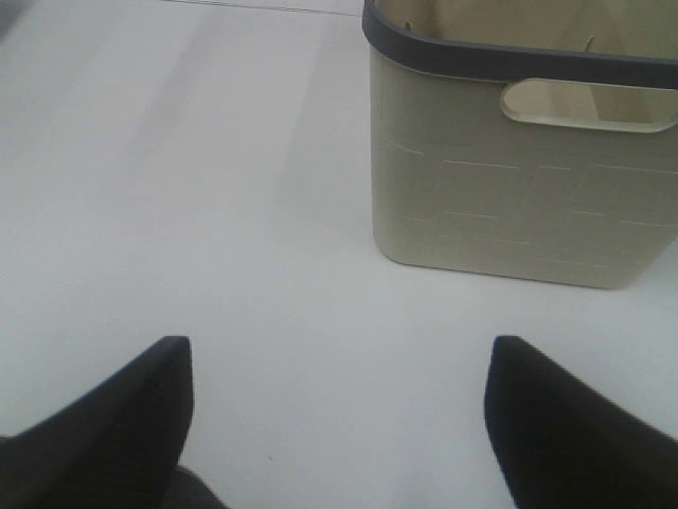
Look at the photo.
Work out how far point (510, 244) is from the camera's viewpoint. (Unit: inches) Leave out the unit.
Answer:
15.2
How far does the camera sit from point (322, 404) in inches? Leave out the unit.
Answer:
14.0
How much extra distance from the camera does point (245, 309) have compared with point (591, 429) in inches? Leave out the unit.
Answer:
12.6
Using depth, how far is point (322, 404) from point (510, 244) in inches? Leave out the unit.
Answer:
6.9
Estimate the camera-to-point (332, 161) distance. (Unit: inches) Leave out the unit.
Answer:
19.8
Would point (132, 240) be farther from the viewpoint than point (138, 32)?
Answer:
No
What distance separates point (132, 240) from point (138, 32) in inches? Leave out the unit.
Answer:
12.7
